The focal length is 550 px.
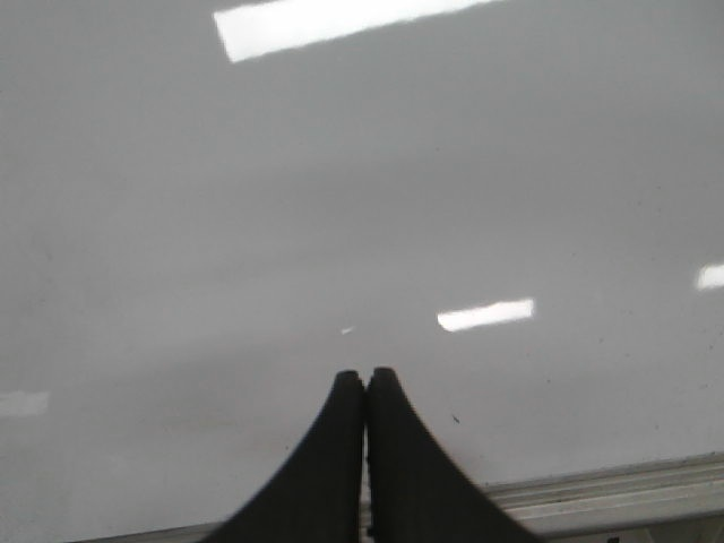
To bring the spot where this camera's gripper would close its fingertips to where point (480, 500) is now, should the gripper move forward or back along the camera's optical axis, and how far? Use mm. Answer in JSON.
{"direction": "back", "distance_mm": 48}

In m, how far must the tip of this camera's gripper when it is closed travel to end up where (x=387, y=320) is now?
0.097

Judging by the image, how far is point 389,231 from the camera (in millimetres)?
211

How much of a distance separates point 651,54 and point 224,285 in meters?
0.180

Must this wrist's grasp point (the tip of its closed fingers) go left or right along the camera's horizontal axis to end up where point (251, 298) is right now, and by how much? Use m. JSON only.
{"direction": "left", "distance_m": 0.045}

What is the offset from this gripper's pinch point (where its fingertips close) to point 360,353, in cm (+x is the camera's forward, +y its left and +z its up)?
(9.7, 0.3, -0.4)

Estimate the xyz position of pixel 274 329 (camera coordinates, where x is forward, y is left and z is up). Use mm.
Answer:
(215, 36, -27)

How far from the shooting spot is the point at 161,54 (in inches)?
8.52

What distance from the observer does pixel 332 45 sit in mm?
212

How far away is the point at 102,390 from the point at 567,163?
197mm

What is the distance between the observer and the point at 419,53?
0.211m

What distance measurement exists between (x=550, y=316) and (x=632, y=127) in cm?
7.5

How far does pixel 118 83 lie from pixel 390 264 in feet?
0.417

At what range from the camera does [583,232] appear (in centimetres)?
20.6

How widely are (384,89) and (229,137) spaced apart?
0.205 feet

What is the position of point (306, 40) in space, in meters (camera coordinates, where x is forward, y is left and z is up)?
(0.213, 0.023, 0.084)

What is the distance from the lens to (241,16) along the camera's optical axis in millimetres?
212

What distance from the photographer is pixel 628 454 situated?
199 mm

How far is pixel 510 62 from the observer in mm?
209

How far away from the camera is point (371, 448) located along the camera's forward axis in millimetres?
86

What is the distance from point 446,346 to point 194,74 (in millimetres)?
144

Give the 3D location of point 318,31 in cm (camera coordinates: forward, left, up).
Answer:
(21.2, 1.8, 8.7)
